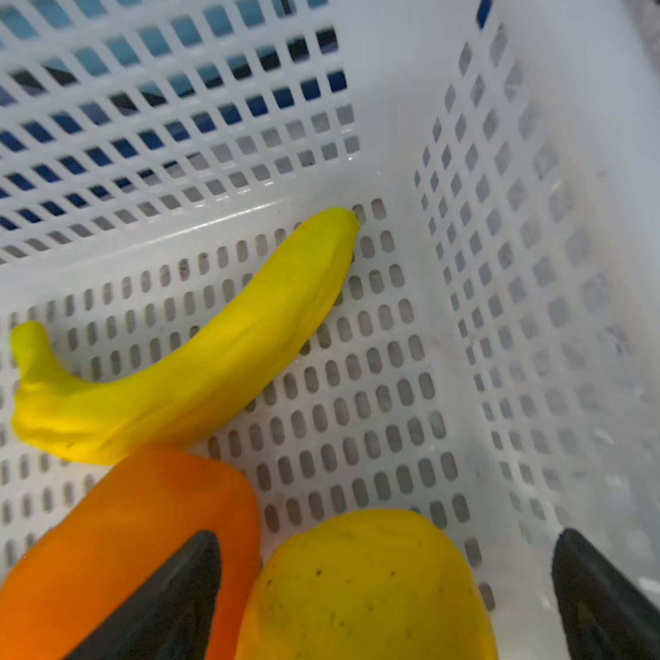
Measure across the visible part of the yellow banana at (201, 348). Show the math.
True size ≈ 13.3 cm
Edge pixels: (11, 420), (337, 297)
Size in the image = √((337 − 11)² + (420 − 297)²) = 348 px
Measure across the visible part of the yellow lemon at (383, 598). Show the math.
True size ≈ 6.0 cm
Edge pixels: (249, 598), (481, 598)
Size in the image = 481 − 249 = 232 px
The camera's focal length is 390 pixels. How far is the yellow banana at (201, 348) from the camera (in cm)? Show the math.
Distance from the camera = focal length × true size / size in the image = 390 × 13.3 / 348 = 14.9 cm
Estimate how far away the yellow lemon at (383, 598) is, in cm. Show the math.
Distance from the camera = focal length × true size / size in the image = 390 × 6.0 / 232 = 10.1 cm
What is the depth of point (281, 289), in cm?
15.0
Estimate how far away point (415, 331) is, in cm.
17.2
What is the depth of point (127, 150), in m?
0.152
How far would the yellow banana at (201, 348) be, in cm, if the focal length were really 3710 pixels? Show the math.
Distance from the camera = focal length × true size / size in the image = 3710 × 13.3 / 348 = 141.8 cm
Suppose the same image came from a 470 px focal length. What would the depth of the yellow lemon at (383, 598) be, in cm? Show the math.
Distance from the camera = focal length × true size / size in the image = 470 × 6.0 / 232 = 12.2 cm
